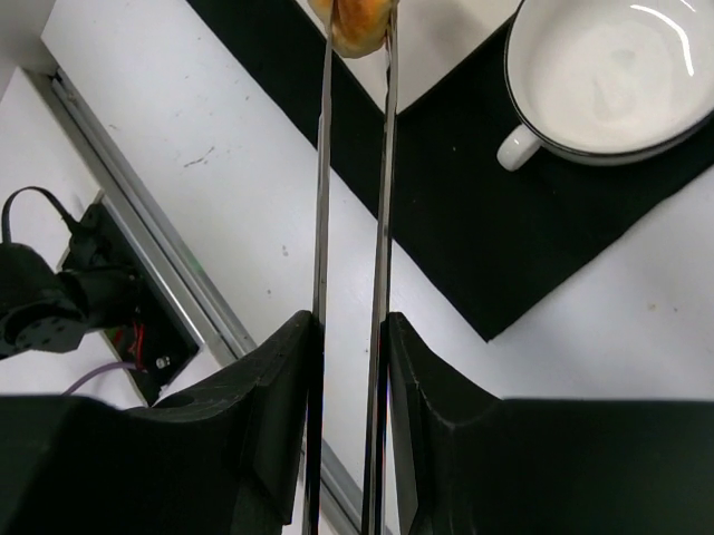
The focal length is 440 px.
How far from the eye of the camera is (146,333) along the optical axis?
1.454ft

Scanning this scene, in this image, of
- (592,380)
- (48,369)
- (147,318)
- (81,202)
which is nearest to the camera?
(592,380)

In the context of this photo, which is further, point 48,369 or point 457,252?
point 48,369

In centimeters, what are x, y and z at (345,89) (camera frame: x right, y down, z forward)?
(-1.6, -12.6, 31.5)

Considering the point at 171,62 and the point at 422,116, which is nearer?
the point at 422,116

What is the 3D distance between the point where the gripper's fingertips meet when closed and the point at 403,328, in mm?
31

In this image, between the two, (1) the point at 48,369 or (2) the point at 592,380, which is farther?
(1) the point at 48,369

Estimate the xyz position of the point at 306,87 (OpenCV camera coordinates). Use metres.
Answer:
(-0.046, -0.133, 0.329)

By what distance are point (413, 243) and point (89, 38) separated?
1.337ft

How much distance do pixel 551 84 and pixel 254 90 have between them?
0.233m

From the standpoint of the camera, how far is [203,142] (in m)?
0.393

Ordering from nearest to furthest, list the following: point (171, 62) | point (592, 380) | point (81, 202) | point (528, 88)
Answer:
1. point (528, 88)
2. point (592, 380)
3. point (171, 62)
4. point (81, 202)

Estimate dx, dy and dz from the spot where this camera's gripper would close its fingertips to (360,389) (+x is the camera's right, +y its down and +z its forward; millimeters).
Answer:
(1, 81, 201)

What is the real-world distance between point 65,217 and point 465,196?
41.9 centimetres

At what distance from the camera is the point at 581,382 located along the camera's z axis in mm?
278

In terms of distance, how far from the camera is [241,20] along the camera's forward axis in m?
0.348

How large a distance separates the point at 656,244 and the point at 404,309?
6.49 inches

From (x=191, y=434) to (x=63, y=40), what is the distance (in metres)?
0.578

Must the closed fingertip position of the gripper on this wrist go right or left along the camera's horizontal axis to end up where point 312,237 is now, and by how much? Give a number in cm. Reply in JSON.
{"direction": "left", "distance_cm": 3.8}

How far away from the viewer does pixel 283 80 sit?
337 mm

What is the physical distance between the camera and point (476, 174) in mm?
281

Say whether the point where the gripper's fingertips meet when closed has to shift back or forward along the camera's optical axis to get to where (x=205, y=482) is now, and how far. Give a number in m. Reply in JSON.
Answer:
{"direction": "back", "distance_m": 0.093}

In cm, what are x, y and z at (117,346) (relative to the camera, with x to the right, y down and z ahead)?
(-27.0, 8.9, 47.0)

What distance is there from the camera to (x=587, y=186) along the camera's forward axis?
0.255m

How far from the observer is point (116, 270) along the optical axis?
42.8 cm

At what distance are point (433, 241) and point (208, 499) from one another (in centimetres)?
25.5

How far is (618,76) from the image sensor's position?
0.772ft
